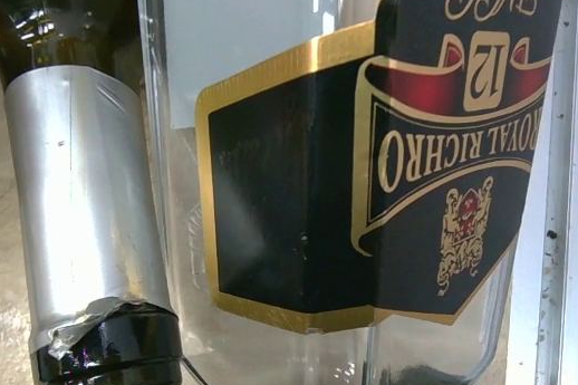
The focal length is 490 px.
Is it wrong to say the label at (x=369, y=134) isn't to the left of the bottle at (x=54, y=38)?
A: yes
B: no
B

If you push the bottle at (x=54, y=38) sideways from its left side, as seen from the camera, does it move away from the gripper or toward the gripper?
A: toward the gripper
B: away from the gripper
A

